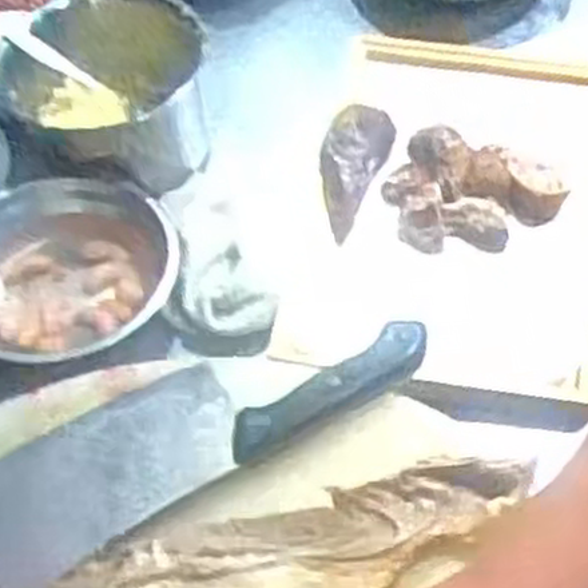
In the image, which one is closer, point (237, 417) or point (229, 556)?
point (229, 556)

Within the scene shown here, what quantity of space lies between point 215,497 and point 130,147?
34.5cm

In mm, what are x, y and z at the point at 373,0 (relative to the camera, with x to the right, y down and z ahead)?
(71, -253, 958)

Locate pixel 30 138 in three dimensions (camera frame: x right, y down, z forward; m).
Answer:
(-0.185, -0.108, 0.788)

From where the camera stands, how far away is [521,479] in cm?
51.3

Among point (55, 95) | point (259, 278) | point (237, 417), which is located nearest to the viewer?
point (237, 417)

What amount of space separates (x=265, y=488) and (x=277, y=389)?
2.81 inches

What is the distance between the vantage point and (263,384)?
0.59 meters

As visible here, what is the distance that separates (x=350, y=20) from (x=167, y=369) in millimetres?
470

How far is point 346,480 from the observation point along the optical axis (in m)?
0.53

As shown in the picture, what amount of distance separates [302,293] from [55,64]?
0.28m

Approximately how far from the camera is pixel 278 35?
0.96m

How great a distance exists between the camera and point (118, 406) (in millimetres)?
590

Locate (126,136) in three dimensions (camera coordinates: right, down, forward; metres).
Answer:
(-0.119, -0.111, 0.797)

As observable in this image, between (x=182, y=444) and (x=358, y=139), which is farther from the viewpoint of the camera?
(x=358, y=139)

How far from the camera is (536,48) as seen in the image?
984mm

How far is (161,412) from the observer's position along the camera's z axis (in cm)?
58.3

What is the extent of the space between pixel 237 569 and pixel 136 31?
0.54 metres

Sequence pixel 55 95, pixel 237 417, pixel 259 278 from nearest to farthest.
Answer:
pixel 237 417 → pixel 259 278 → pixel 55 95

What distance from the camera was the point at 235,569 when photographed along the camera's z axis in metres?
0.50

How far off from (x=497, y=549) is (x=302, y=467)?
16.7cm

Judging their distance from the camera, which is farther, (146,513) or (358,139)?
(358,139)

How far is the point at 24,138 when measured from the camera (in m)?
0.79
